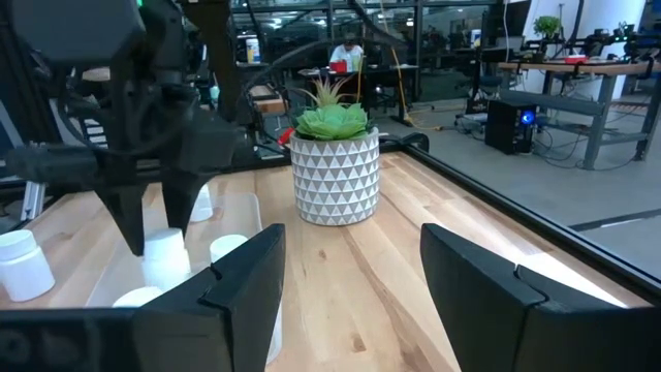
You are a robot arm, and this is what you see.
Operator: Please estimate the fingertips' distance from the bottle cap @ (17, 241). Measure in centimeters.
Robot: I estimate 42.5 cm.
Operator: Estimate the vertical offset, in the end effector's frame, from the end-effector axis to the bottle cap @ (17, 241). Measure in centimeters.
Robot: You'd move 12.5 cm down.
